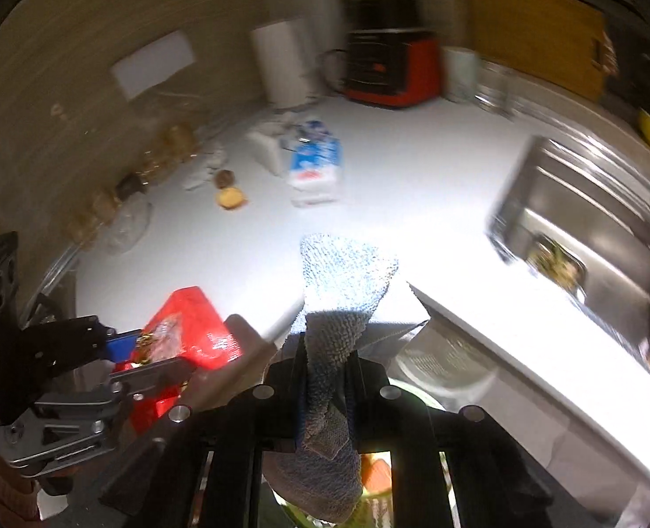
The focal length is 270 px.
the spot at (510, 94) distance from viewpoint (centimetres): 40.4
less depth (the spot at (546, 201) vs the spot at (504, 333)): spot at (504, 333)
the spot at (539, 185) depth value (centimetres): 44.4
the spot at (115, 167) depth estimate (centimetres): 49.2
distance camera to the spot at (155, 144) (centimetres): 52.1
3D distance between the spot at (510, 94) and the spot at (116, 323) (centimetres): 85.3
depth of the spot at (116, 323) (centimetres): 30.8
